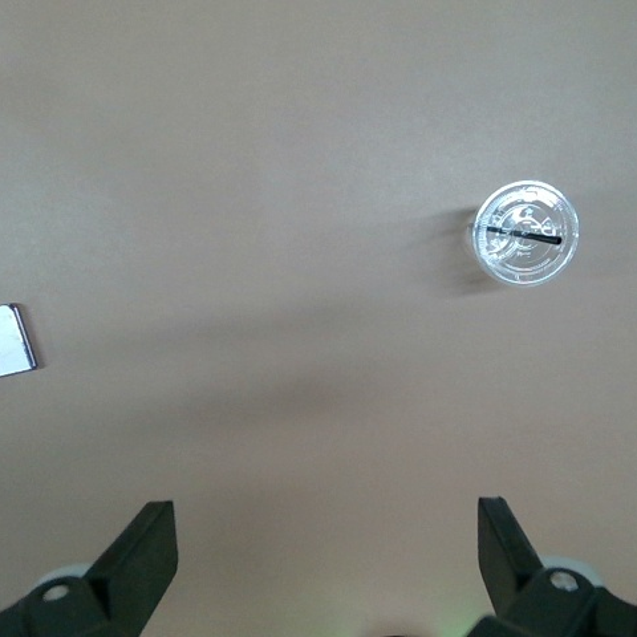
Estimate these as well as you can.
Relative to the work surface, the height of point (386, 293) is 0 mm.
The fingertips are 473 mm off the work surface.
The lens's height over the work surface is 624 mm.
